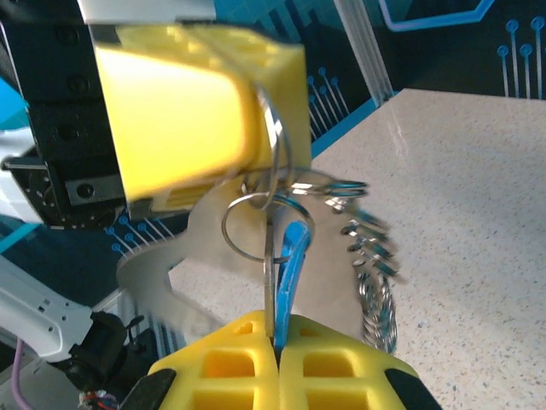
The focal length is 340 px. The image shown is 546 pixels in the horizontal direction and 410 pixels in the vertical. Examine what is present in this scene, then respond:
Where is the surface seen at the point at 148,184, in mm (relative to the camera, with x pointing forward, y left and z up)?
(74, 28, 5)

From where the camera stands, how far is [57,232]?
27.08 inches

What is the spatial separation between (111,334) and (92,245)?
326 millimetres

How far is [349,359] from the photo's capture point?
69mm

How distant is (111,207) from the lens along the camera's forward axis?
0.137 metres

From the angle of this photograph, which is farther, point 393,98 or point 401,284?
point 393,98

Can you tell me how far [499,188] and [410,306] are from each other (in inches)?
8.47

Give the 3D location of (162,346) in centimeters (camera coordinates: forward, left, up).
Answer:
(56.0, 18.8, -23.3)

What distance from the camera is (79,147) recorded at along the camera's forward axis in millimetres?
119

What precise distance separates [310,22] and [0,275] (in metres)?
0.728

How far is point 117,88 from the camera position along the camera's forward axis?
68 millimetres

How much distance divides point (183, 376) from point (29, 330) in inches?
17.33

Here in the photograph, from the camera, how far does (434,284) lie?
0.404 meters

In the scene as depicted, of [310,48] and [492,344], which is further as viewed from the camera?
[310,48]

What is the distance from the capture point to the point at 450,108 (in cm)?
65.3

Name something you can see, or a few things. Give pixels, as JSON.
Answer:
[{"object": "key", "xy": [288, 260]}, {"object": "chain", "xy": [374, 269]}, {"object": "keyring", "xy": [275, 148]}, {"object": "small silver ring", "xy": [243, 224]}]

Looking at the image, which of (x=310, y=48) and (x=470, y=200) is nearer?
(x=470, y=200)

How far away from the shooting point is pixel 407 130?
2.199 feet
